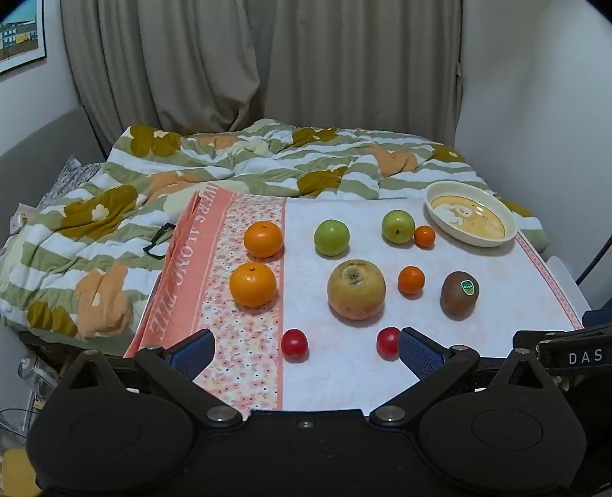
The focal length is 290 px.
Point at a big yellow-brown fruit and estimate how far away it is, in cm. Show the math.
Location: (357, 289)
Edges: (356, 259), (356, 320)
Span in pixels = 320 − 259 = 61 px
Physical span ≈ 7.2 cm
Depth = focal length × physical span / span in pixels = 290 × 7.2 / 61 = 34.2 cm
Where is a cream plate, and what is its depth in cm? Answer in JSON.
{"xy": [451, 233], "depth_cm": 44.2}
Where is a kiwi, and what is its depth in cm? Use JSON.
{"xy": [460, 293], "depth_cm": 32.6}
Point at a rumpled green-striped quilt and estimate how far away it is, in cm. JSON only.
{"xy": [230, 161], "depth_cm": 103.8}
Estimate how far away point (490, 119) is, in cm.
101.1
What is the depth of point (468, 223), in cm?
48.5
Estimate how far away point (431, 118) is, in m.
1.430
